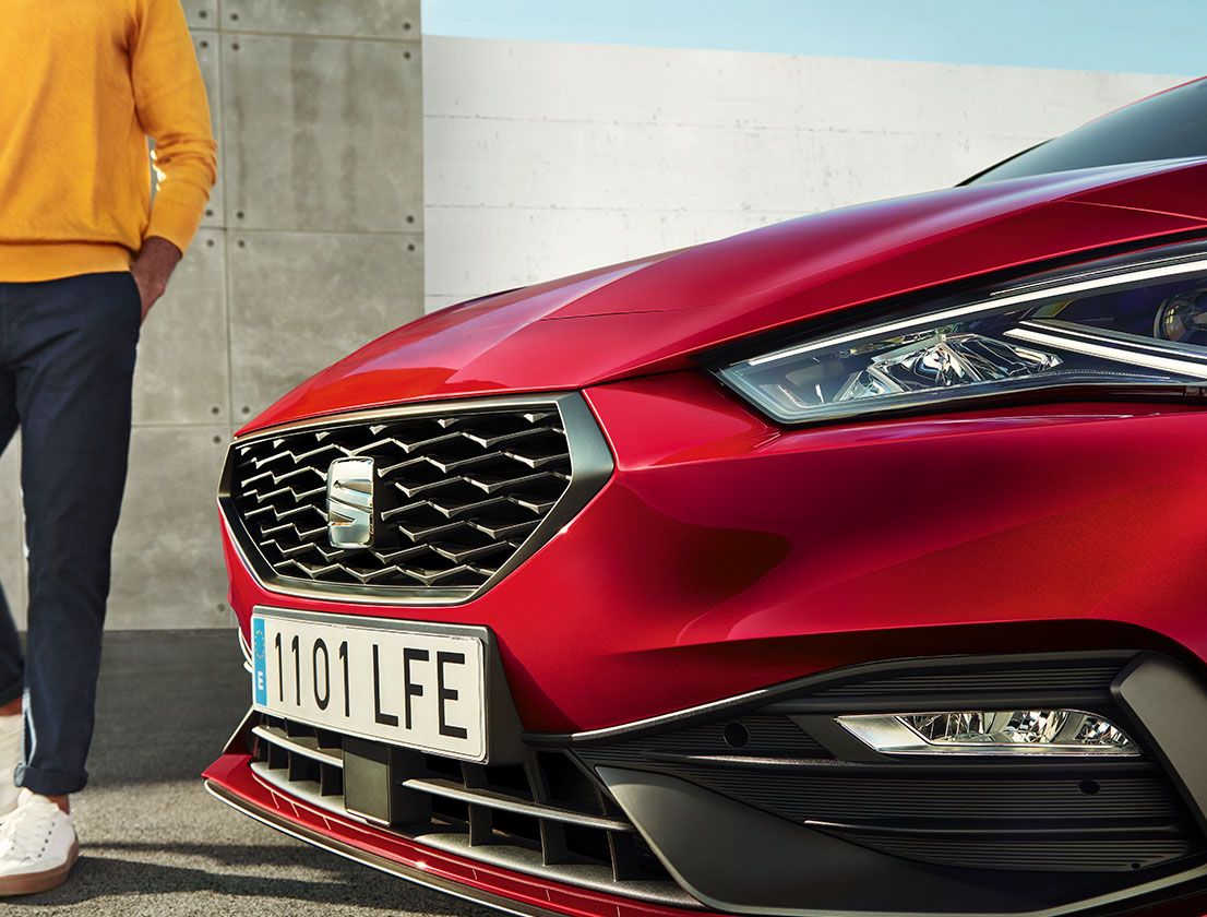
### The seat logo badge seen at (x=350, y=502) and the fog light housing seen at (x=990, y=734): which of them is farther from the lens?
seat logo badge

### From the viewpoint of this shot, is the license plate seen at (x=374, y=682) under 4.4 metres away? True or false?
true

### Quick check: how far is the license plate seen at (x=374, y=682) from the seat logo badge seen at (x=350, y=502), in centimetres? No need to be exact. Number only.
23

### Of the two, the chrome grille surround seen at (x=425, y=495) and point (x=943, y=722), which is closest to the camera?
point (x=943, y=722)

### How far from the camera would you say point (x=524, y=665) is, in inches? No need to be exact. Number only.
72

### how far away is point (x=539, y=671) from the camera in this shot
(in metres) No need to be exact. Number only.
1.82

